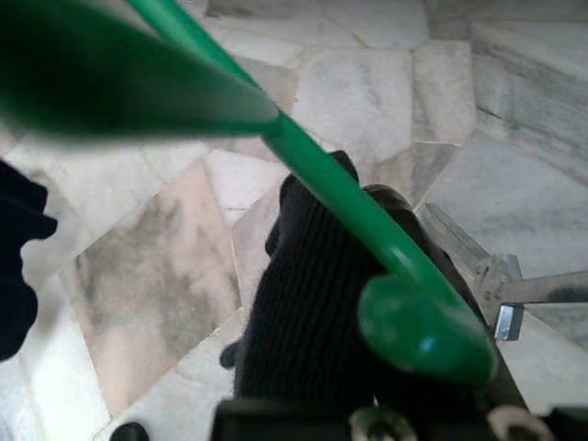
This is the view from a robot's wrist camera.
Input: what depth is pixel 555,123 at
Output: The range from the camera to pixel 555,123 is 78.1 centimetres.
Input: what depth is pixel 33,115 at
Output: The range from the camera to pixel 33,115 is 4.7 centimetres.
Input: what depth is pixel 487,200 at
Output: The range from the camera to pixel 487,200 is 73.0 centimetres.
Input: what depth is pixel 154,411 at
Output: The range from the camera to pixel 154,411 is 64.4 centimetres.
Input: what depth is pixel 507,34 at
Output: The range from the camera to pixel 507,34 is 87.6 centimetres.
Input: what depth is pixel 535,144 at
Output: The range from the camera to pixel 535,144 is 76.6 centimetres.
